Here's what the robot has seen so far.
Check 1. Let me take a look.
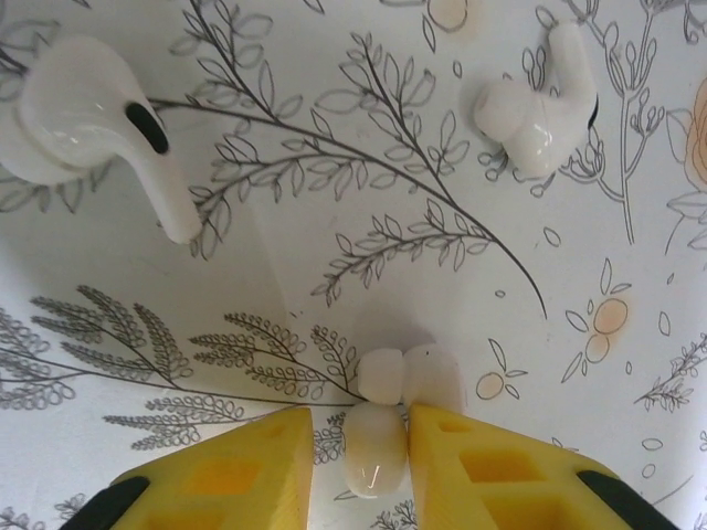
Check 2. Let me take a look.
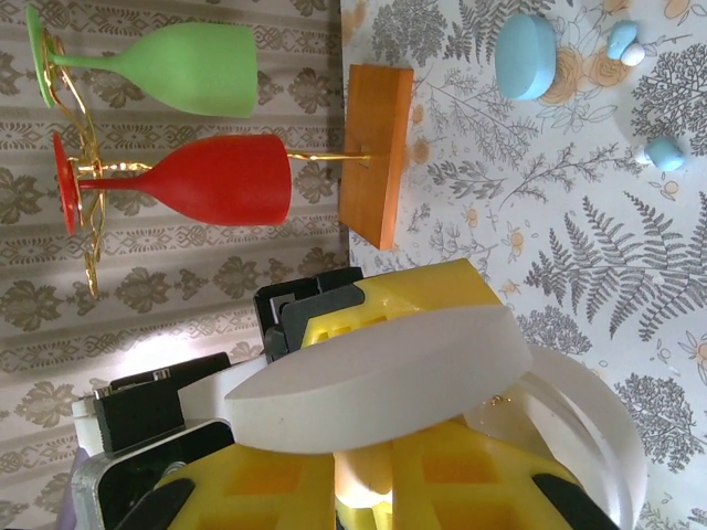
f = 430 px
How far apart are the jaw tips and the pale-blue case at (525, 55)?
about 30.8 cm
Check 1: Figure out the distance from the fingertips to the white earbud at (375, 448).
about 0.5 cm
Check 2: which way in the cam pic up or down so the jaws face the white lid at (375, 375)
up
